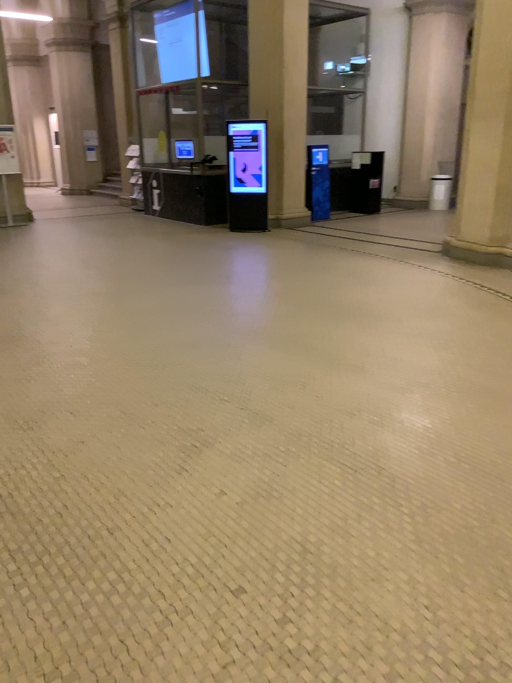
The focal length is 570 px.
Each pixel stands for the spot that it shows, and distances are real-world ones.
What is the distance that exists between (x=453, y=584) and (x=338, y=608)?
43 centimetres

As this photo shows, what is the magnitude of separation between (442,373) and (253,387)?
4.20 ft

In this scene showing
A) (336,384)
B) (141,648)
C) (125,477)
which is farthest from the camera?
(336,384)

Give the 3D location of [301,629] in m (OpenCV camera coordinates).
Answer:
(0.15, 0.95, 1.82)

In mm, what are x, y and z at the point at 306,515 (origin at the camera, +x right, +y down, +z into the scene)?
(218, 760, 2379)

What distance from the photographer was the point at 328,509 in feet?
7.91

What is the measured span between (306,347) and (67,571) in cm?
257

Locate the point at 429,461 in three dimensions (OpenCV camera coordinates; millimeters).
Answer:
(851, 622, 2762)

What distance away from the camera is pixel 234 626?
1.84 m

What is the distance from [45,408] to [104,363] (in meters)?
0.74

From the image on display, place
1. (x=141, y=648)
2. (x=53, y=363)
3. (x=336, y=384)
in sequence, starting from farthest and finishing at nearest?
(x=53, y=363), (x=336, y=384), (x=141, y=648)

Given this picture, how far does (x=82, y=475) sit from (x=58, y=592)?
75 centimetres

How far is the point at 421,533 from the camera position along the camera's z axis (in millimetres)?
2260

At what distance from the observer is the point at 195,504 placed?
2453 millimetres

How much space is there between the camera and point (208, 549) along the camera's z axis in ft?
7.17

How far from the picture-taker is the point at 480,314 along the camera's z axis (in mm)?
4945

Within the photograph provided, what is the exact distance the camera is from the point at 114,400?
136 inches

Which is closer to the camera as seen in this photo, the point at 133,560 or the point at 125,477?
the point at 133,560

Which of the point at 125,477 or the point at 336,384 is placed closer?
the point at 125,477

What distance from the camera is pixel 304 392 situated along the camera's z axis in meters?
3.53

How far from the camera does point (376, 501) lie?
2.46 m

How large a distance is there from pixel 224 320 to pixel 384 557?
301cm
